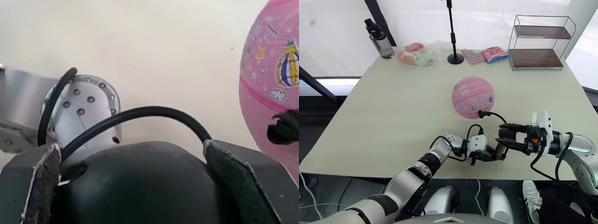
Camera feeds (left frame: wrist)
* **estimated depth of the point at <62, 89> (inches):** 10.3
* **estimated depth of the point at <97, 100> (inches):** 10.4
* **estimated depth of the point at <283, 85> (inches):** 9.3
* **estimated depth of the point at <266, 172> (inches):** 3.0
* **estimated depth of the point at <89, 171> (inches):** 3.4
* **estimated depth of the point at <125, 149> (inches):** 3.6
